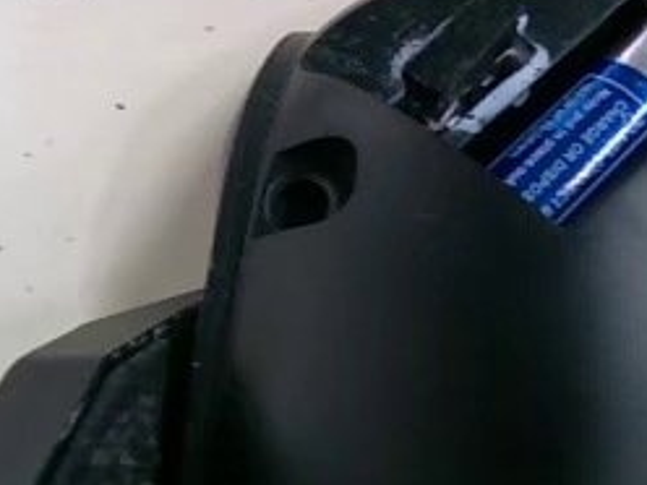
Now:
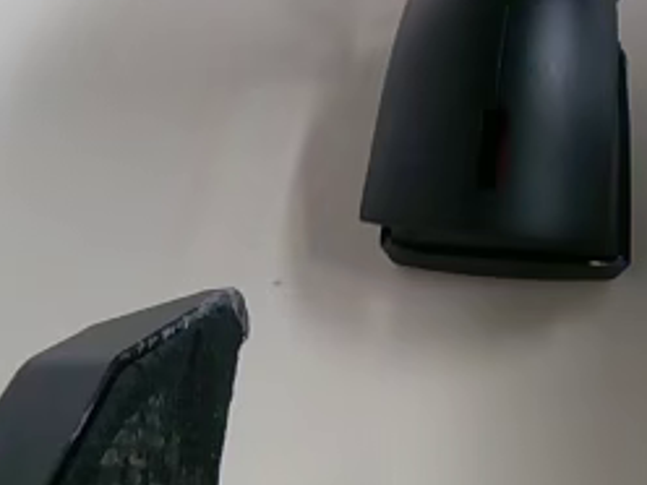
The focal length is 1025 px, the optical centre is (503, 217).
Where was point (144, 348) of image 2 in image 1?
on the gripper
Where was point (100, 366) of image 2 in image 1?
on the gripper
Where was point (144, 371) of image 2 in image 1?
on the gripper
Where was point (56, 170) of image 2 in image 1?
out of view
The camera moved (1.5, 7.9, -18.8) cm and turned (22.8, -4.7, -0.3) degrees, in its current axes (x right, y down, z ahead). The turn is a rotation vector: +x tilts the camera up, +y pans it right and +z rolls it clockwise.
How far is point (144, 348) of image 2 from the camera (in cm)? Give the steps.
Match in image 1: it moves with the camera, so can't triangulate
Estimated depth ≈ 8.0 cm
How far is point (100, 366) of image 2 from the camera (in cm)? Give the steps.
Match in image 1: it moves with the camera, so can't triangulate
Estimated depth ≈ 7.5 cm
